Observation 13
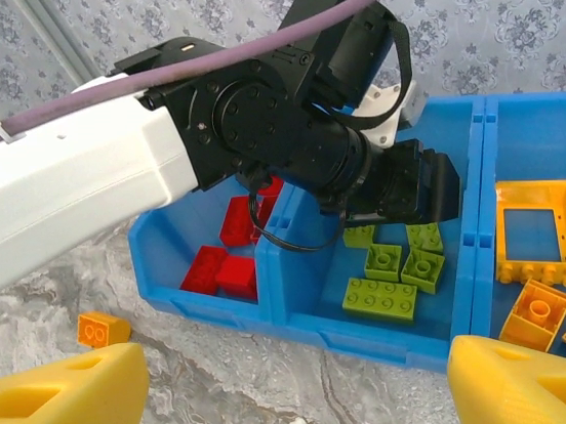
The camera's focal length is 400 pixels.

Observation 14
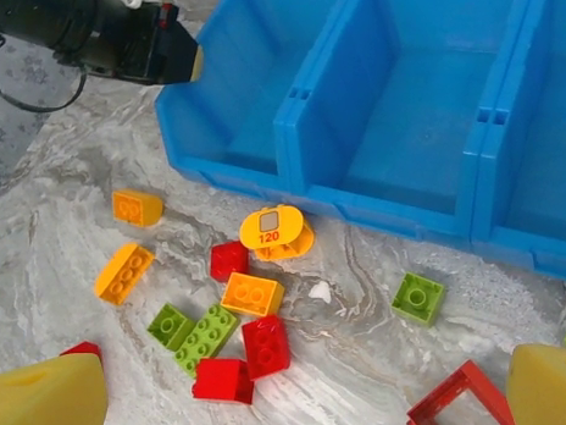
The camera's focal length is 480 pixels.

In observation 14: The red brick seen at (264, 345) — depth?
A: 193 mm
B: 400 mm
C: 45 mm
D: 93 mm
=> B
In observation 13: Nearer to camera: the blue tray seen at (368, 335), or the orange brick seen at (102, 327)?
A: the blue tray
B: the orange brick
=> A
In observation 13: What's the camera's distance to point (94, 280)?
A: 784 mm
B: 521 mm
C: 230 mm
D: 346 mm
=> B
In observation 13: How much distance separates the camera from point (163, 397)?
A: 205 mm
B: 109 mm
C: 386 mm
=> C
